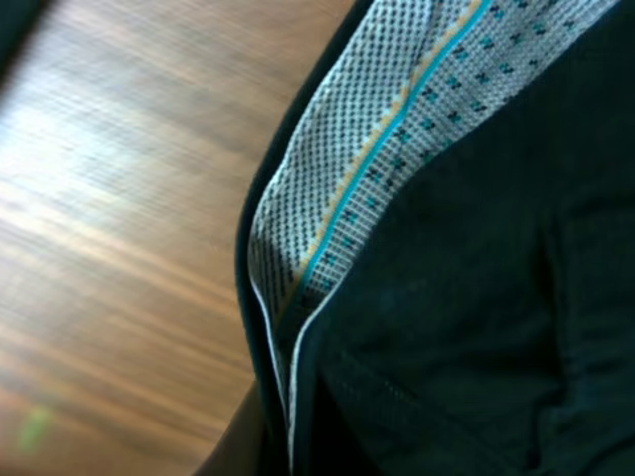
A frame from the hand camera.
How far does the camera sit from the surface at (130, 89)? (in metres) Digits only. 0.122
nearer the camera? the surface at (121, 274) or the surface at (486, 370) surface at (121, 274)
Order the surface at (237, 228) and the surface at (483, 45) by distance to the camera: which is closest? surface at (483, 45)
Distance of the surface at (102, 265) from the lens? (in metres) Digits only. 0.157
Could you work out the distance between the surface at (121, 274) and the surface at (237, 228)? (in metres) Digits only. 0.053
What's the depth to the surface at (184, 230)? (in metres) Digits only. 0.148
